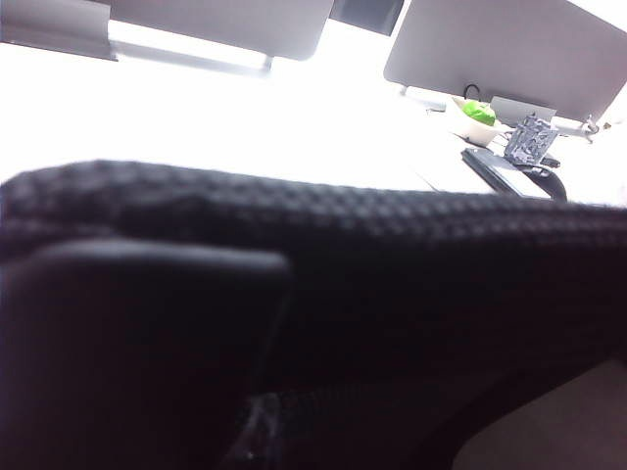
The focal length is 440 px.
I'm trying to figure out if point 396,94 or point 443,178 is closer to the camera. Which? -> point 443,178
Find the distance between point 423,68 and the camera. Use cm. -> around 114.8 cm
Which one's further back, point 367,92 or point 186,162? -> point 367,92
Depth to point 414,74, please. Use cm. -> around 115.4 cm
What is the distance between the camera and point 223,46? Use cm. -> around 86.2 cm
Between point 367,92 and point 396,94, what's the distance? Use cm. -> around 12.0 cm
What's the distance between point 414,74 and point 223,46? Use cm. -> around 52.2 cm
